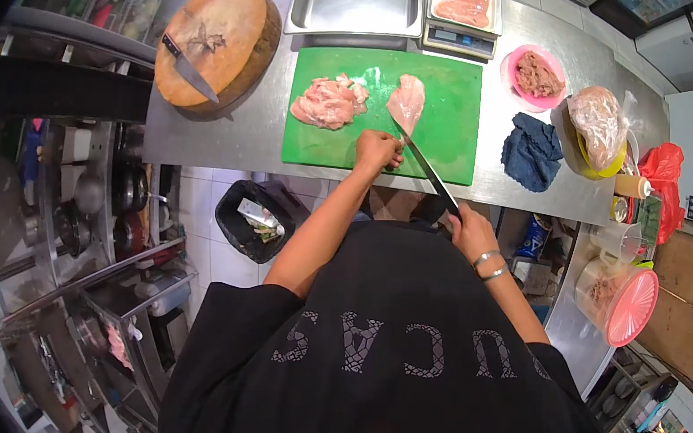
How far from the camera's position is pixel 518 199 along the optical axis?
0.562 metres

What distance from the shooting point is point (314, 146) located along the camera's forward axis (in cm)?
60.2

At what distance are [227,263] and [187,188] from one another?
564 millimetres

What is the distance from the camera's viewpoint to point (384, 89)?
1.850 feet

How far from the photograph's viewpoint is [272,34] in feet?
1.751

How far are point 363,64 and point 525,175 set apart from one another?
1.517 ft

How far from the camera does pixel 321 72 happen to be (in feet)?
1.872

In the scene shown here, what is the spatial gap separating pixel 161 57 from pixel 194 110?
217 millimetres

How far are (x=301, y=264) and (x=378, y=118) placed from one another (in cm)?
35.9

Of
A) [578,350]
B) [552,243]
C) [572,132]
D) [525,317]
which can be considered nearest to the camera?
[525,317]

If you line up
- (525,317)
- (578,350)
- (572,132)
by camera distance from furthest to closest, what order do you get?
(578,350)
(572,132)
(525,317)

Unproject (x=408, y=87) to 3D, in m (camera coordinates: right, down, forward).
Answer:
(0.129, -0.281, 0.531)

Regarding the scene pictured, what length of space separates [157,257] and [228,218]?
0.726 metres

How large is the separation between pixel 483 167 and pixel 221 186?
148.5 centimetres

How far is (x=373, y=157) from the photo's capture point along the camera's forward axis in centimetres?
49.4

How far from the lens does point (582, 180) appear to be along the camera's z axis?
0.510m

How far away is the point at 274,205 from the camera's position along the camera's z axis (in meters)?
1.107

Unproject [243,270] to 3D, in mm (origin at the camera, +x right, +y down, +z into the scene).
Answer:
(-669, 345, 1643)

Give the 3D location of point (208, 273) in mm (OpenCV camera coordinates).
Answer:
(-933, 378, 1631)

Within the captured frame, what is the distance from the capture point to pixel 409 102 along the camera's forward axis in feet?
1.779

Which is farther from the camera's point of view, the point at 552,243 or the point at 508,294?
the point at 552,243

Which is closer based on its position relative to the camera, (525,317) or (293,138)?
(525,317)

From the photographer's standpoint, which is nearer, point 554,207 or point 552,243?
point 554,207
